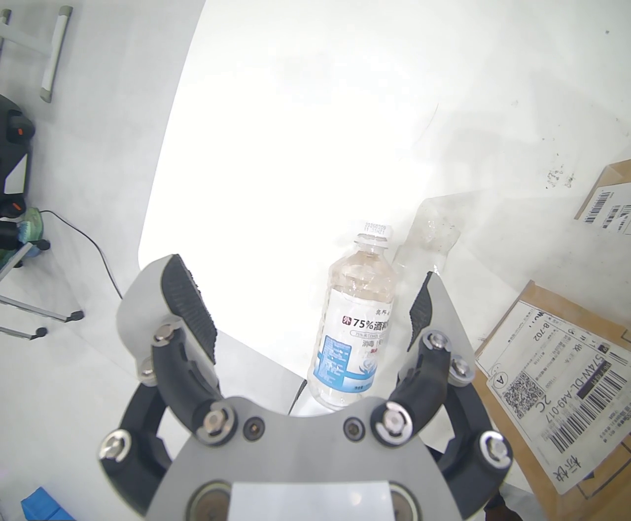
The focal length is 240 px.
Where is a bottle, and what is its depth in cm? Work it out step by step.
Pixel: (362, 282)
Endpoints: (323, 309), (388, 323)
Apparent size = √((388 - 323)² + (323 - 309)²) = 66 px
True size ≈ 5.9 cm
Distance from the camera = focal length × true size / apparent size = 240 × 5.9 / 66 = 21.5 cm
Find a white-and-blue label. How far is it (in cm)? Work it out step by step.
Pixel: (356, 324)
Endpoints: (322, 337), (378, 349)
Apparent size = √((378 - 322)² + (349 - 337)²) = 57 px
True size ≈ 5.1 cm
Distance from the camera = focal length × true size / apparent size = 240 × 5.1 / 57 = 21.5 cm
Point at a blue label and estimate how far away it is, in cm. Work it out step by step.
Pixel: (332, 364)
Endpoints: (317, 356), (372, 381)
Apparent size = √((372 - 317)² + (381 - 356)²) = 60 px
True size ≈ 5.7 cm
Distance from the camera = focal length × true size / apparent size = 240 × 5.7 / 60 = 22.8 cm
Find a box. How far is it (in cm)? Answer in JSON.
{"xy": [553, 379], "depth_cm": 14.7}
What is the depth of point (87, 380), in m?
1.360
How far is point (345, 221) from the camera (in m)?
0.249
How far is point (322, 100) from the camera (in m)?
0.232
